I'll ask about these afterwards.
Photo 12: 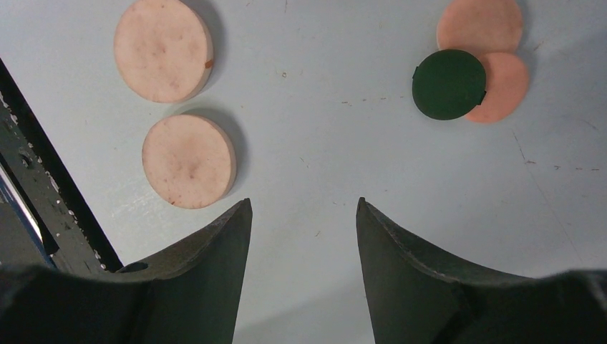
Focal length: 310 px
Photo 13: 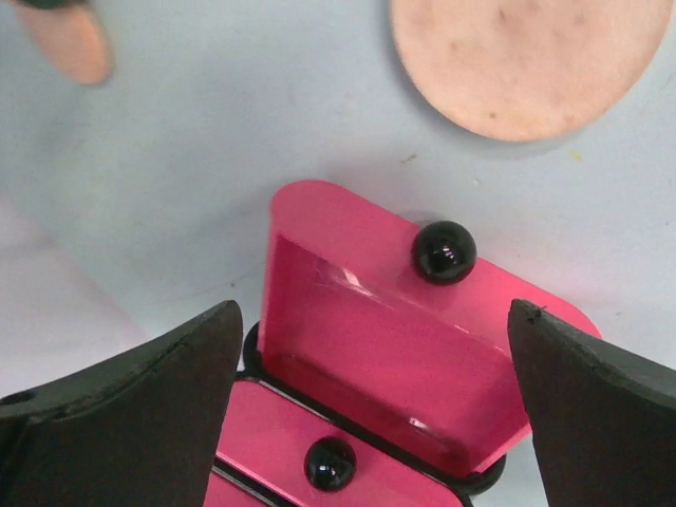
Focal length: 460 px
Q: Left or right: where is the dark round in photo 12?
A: right
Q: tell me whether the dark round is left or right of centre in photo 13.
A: right
